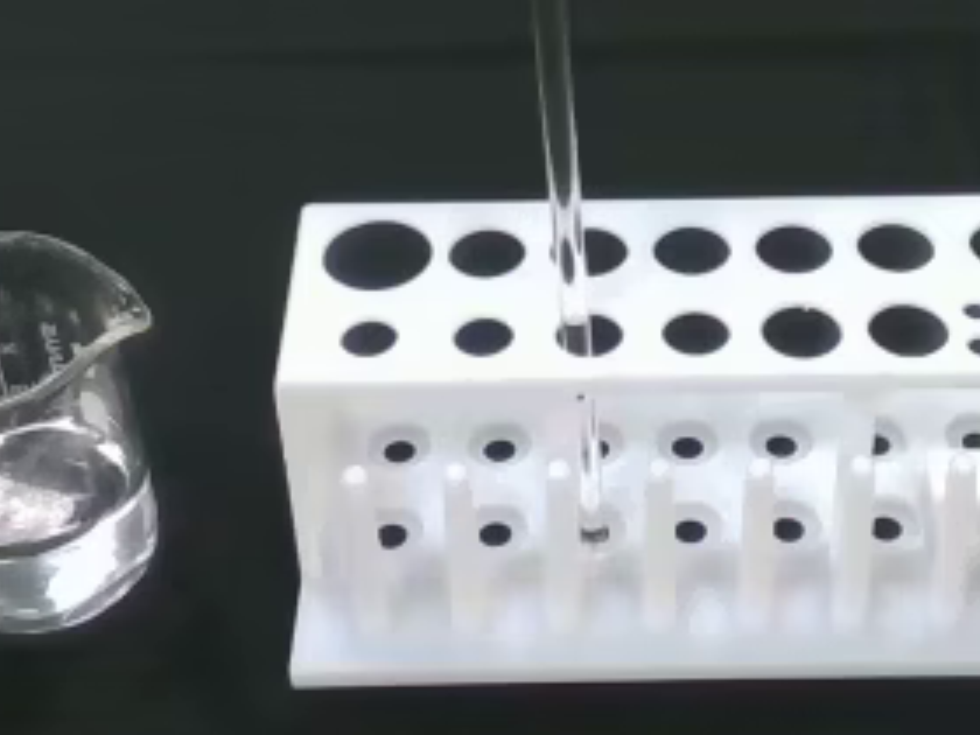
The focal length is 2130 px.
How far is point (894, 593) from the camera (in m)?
0.60
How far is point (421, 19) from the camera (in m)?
0.82
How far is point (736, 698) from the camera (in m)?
0.59
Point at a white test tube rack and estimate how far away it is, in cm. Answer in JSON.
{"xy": [866, 411], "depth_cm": 56.4}
